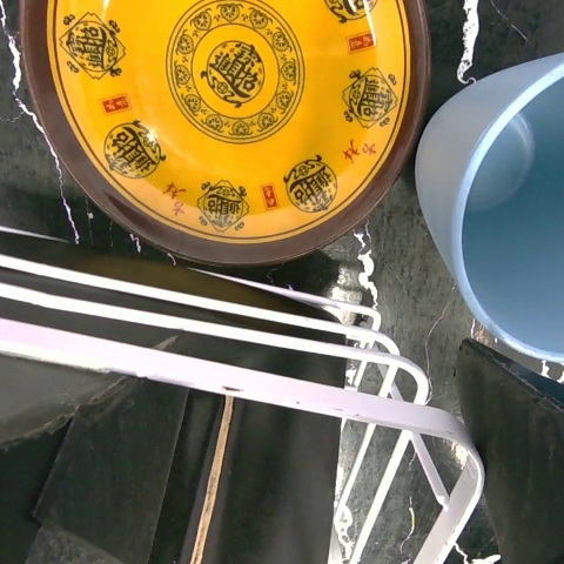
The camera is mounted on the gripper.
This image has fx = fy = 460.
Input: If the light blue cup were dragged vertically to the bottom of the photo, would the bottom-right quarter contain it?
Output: Yes.
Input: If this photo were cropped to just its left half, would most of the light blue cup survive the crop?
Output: No.
